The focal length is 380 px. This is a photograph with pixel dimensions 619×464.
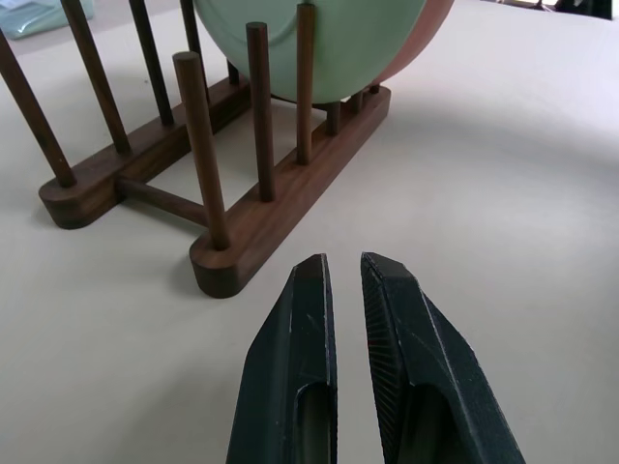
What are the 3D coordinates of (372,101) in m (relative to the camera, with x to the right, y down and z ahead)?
(0.043, -0.090, 0.262)

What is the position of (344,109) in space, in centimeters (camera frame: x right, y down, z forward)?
(2.3, -8.1, 25.0)

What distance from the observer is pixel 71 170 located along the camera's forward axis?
0.19 metres

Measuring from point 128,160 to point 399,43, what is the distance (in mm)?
156

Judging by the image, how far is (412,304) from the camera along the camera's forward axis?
0.234 feet

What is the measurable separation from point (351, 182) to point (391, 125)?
0.246 ft

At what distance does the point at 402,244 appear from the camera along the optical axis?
0.622 ft

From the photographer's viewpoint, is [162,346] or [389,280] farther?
[162,346]

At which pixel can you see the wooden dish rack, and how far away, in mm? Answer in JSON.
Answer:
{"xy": [242, 242], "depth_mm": 163}

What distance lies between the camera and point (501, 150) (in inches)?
9.78

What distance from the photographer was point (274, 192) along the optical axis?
7.20 inches

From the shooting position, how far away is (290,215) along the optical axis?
0.19 m

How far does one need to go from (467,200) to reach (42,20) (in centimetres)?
45.1

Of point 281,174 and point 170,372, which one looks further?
point 281,174

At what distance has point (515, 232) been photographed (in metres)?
0.19

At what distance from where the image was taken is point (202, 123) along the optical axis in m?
0.13

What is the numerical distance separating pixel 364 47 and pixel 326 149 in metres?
0.06

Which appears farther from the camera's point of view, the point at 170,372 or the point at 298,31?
the point at 298,31
